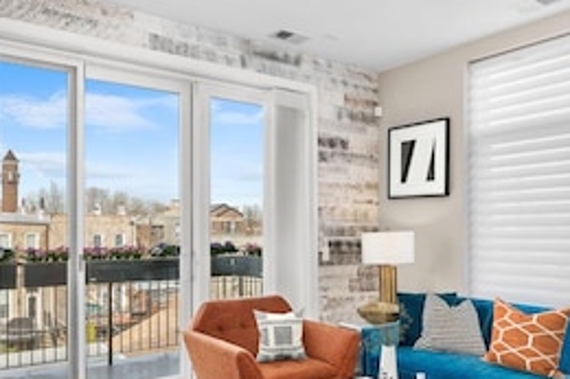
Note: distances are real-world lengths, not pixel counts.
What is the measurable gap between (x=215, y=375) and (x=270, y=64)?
2.54 m

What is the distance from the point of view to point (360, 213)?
516cm

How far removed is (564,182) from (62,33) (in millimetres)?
3520

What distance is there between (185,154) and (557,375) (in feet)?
9.66

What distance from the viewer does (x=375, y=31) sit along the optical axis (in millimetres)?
4310

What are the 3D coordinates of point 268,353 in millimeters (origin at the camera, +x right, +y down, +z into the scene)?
(-102, 1062, 3502)

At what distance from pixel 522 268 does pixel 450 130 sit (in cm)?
126

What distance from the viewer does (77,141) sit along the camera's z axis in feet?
12.3

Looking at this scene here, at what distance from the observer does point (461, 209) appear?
14.8 ft

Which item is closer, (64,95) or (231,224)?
(64,95)

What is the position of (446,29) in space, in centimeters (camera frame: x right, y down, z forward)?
(121, -118, 425)

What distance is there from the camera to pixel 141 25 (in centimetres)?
395

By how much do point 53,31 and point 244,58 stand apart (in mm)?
1452

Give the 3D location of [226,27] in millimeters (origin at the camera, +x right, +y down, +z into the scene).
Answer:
(-429, -1195, 4250)

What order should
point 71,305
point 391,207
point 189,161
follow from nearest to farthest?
point 71,305 < point 189,161 < point 391,207

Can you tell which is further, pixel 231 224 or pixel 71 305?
pixel 231 224

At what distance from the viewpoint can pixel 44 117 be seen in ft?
12.1

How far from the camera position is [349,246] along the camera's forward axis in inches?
199

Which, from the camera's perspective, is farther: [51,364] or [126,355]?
[126,355]

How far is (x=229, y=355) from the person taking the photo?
10.1 ft

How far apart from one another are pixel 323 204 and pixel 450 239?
112 centimetres

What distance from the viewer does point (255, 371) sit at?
119 inches

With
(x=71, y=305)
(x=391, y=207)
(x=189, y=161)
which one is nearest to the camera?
(x=71, y=305)
